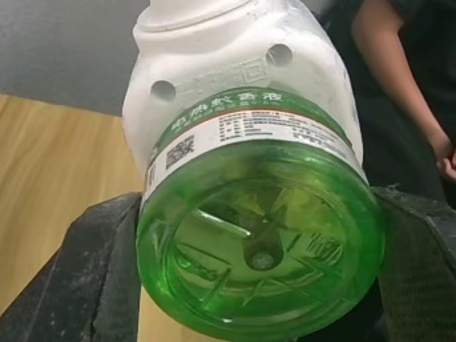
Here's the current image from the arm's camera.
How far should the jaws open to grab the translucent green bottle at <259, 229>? 4.0 cm.
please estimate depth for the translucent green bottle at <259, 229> 9.0 cm.
